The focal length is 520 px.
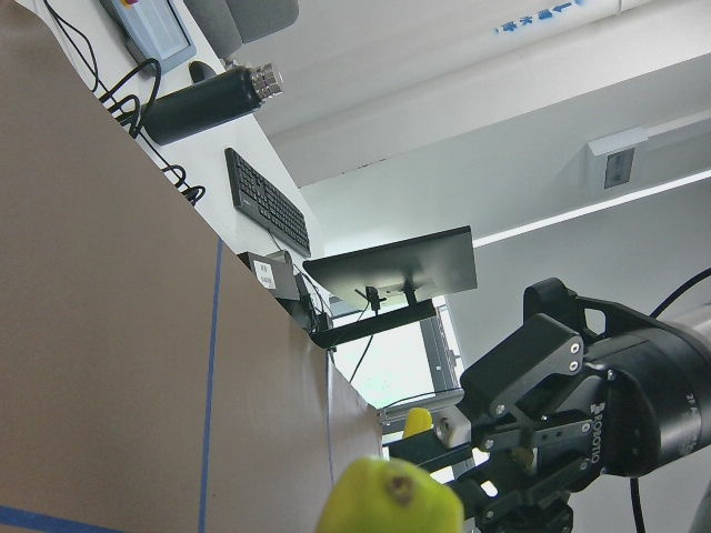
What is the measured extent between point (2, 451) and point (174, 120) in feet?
1.97

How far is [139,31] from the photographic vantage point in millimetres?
833

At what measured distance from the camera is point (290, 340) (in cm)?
88.4

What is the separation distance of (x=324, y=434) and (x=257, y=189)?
580 mm

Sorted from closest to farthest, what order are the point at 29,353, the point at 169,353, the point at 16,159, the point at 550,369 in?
the point at 550,369 < the point at 29,353 < the point at 16,159 < the point at 169,353

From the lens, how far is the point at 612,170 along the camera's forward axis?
2496 mm

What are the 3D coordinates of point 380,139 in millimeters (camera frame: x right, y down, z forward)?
(115, -595, 2371)

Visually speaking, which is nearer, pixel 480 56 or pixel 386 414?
pixel 386 414

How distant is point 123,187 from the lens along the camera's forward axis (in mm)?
539

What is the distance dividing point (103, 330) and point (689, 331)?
439mm

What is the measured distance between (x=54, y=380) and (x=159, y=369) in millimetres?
131

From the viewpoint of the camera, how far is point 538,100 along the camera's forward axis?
2218 mm

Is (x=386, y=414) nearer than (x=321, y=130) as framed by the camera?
Yes

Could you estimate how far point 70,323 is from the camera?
417 mm

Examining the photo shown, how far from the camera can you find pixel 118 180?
1.751 feet

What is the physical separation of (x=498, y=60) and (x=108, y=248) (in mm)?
2253

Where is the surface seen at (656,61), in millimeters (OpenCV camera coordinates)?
(1251, -863, 2137)

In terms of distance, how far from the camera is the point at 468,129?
225.9 centimetres

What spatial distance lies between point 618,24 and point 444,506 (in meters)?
2.62

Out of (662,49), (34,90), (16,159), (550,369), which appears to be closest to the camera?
(550,369)

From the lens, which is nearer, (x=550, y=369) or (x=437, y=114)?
(x=550, y=369)

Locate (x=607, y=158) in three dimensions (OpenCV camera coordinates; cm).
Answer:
(118.1, -51.9, 241.9)

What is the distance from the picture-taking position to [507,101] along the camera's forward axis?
225.7 cm
